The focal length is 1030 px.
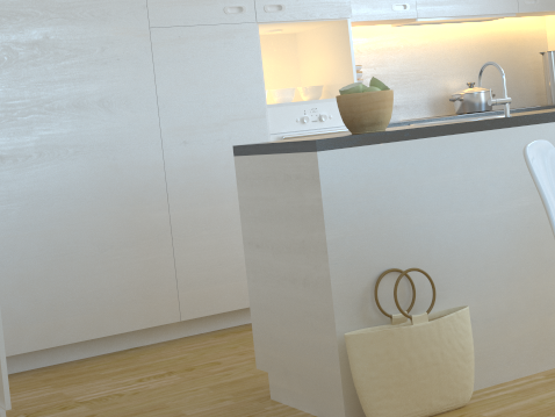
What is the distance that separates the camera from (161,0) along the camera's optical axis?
502 cm

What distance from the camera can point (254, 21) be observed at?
208 inches

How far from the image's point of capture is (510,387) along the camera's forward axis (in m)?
3.70

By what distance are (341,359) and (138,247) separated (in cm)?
182

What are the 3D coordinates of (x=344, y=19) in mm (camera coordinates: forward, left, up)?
(5569, -366, 1036)

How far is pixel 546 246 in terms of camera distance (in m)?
3.86

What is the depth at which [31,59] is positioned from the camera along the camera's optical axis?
470 cm

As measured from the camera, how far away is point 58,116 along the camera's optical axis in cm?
477

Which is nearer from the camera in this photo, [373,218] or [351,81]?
[373,218]

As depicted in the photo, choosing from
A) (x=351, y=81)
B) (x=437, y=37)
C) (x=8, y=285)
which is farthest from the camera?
(x=437, y=37)

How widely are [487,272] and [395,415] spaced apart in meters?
0.68

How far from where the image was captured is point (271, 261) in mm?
3739

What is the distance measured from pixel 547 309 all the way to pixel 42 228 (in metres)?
2.29

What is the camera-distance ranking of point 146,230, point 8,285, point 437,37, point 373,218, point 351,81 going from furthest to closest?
point 437,37 → point 351,81 → point 146,230 → point 8,285 → point 373,218

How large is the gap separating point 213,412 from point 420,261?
3.07 feet

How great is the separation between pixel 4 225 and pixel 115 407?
113cm

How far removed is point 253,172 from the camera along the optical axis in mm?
3765

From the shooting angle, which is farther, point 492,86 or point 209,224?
point 492,86

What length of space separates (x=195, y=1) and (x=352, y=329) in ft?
7.53

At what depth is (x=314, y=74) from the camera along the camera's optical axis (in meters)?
5.95

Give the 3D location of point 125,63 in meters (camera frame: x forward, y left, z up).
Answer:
(4.93, 0.73, 0.70)

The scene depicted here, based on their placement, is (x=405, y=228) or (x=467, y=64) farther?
(x=467, y=64)

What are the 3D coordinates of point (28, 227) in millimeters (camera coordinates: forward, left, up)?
(4718, 1141, -83)
